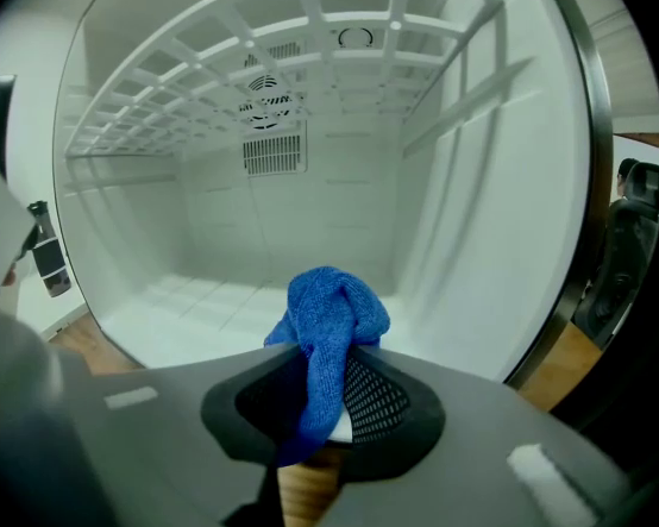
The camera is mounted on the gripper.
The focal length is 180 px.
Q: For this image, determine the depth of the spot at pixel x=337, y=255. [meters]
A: 0.262 m
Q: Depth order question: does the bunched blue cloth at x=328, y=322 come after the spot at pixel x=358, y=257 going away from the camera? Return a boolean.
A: false
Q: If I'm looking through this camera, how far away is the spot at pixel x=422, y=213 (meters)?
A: 0.130 m
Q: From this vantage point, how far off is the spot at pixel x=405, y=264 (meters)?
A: 0.178 m
